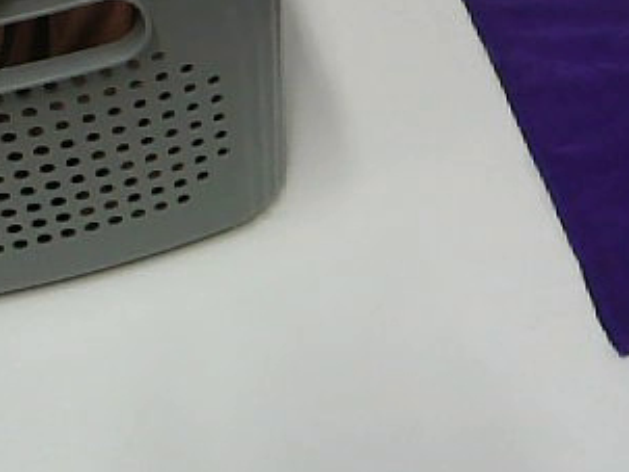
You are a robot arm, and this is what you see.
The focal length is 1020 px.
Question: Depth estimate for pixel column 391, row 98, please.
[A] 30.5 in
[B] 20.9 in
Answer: B

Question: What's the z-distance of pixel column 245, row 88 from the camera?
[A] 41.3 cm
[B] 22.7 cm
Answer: A

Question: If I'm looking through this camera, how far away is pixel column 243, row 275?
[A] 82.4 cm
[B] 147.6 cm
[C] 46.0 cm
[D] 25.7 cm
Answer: C

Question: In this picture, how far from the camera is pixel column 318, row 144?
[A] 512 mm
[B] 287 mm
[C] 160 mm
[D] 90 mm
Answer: A

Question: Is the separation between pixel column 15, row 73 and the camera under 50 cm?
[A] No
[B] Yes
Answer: B

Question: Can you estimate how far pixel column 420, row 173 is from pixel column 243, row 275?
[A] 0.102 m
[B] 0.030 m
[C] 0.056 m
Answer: A

